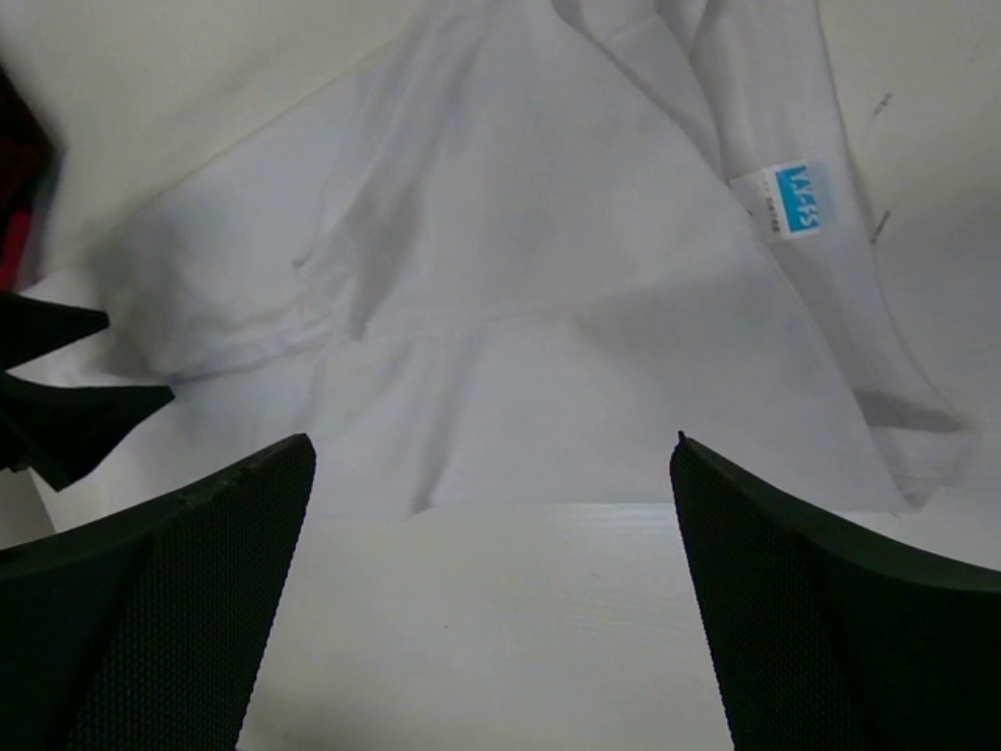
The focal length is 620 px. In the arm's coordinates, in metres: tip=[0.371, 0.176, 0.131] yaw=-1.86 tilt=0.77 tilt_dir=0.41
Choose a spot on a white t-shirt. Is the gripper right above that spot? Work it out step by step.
White t-shirt: pixel (532, 313)
Where the gripper would land: (655, 344)
Offset right in the picture ~ -0.055 m
Offset up in the picture ~ 0.007 m
Picture right, in the arm's axes = (cos(yaw), sin(yaw)) = (cos(-1.86), sin(-1.86)) = (-0.285, -0.958)
Picture up, in the arm's axes = (-sin(yaw), cos(yaw)) = (0.958, -0.285)
Move = offset right * picture right + offset up * picture up = -0.055 * (-0.285, -0.958) + 0.007 * (0.958, -0.285) = (0.022, 0.051) m
Goal = tip + move = (0.371, 0.176) + (0.022, 0.051) = (0.393, 0.227) m
Length of the move = sqrt(0.022**2 + 0.051**2) = 0.056 m
Lined up (within 0.02 m)? 0.056 >= 0.02, so no
